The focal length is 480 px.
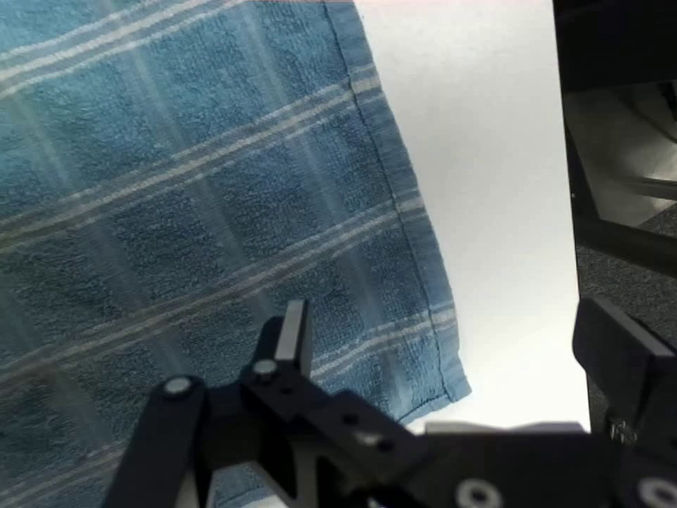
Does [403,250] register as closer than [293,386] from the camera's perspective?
No

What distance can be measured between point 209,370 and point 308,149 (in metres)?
0.115

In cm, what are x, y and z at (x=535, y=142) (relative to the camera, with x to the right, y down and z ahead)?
(9.8, -5.6, 23.9)

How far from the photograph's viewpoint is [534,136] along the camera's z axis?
0.238 metres

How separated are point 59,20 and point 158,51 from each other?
0.122ft

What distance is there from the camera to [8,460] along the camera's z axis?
225 millimetres

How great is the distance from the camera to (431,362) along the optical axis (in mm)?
247

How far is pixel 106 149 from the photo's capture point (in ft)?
0.663

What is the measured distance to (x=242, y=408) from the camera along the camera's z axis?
111 millimetres

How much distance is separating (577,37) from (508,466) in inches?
19.62

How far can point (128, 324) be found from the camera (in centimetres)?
22.1

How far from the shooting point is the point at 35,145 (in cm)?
19.7

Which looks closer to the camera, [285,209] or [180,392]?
[180,392]

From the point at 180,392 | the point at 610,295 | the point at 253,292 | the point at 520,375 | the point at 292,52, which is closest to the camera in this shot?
the point at 180,392

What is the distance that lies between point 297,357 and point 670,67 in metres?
0.436

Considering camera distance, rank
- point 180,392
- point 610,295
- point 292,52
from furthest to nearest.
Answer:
1. point 610,295
2. point 292,52
3. point 180,392

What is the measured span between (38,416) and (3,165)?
114mm

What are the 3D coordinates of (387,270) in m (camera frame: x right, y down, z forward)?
(0.024, 0.008, 0.238)

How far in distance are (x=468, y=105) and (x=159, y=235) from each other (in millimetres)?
155

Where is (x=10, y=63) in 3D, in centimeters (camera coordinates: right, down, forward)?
(-12.8, -7.4, 18.9)

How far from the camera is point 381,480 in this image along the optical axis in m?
0.076

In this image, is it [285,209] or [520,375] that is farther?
[520,375]

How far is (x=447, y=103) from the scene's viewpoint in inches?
8.94
